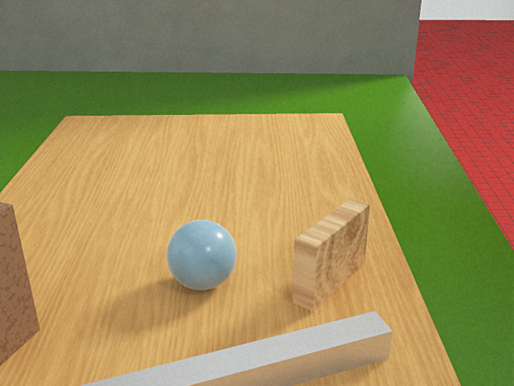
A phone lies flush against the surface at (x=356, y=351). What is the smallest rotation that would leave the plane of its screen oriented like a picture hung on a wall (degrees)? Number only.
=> 0
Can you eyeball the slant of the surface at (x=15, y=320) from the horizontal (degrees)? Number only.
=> 90
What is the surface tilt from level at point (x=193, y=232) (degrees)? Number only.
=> 21
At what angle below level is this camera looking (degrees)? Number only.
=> 27
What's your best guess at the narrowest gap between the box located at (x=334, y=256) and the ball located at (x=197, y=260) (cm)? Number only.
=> 3.8
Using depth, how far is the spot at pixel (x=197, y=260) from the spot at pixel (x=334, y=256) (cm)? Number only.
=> 8.0
